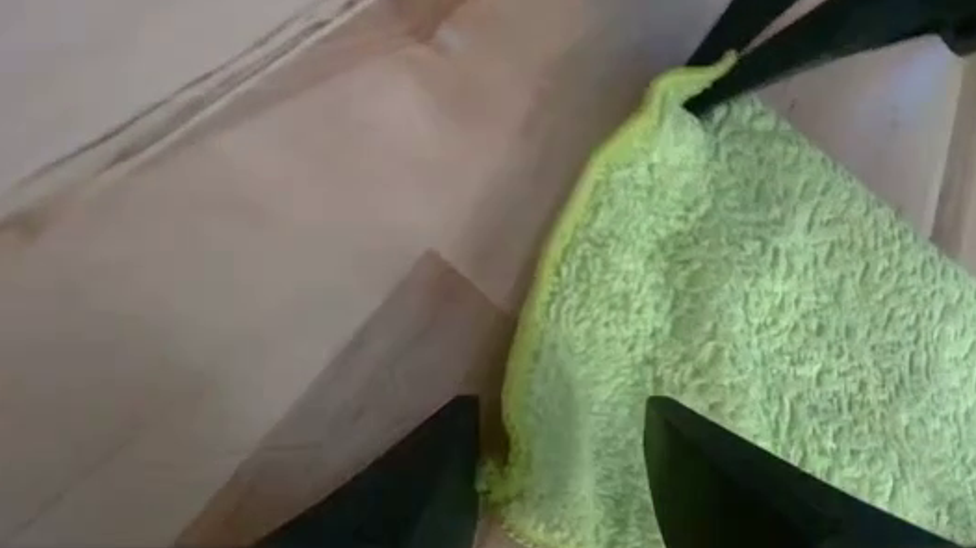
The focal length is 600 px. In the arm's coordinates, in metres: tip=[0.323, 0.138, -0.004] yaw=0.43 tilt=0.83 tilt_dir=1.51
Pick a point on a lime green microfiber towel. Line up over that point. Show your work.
Lime green microfiber towel: at (743, 292)
Going straight down, the gripper lands at: (545, 428)
Gap right in the image ≈ 0.056 m
Gap up in the image ≈ 0.039 m
Image right, in the arm's axes = (cos(yaw), sin(yaw)) = (cos(0.43), sin(0.43)) = (0.909, 0.417)
Image up, in the arm's axes = (-sin(yaw), cos(yaw)) = (-0.417, 0.909)
Move = gap right × image right + gap up × image up = 0.056 × (0.909, 0.417) + 0.039 × (-0.417, 0.909) = (0.035, 0.059) m
Target = tip + move = (0.323, 0.138) + (0.035, 0.059) = (0.358, 0.197) m
Distance to move = √(0.035² + 0.059²) = 0.069 m
Lined up before the move (within 0.02 m)? 0.069 ≥ 0.02, so no
